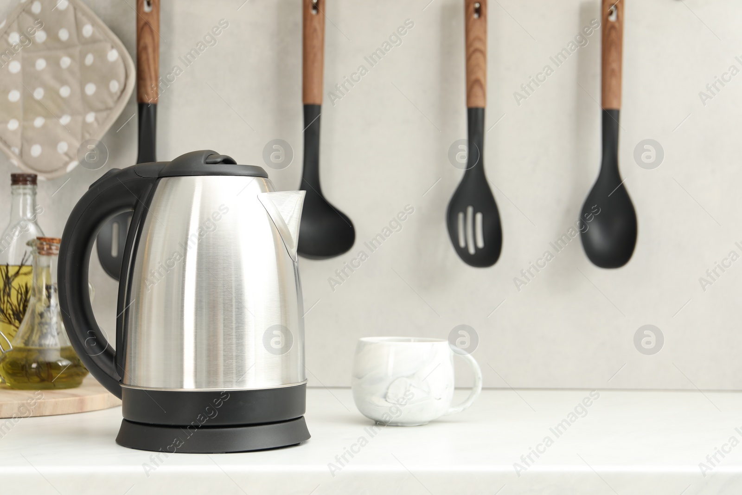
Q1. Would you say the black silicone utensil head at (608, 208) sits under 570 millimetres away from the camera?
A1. No.

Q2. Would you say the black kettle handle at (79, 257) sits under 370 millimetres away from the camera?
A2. No.

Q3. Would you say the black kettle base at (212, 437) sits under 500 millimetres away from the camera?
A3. No.

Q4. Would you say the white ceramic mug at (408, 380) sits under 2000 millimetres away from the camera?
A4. Yes.

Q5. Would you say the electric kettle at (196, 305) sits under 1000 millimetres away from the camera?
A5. Yes.

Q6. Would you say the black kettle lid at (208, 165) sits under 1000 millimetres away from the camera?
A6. Yes.

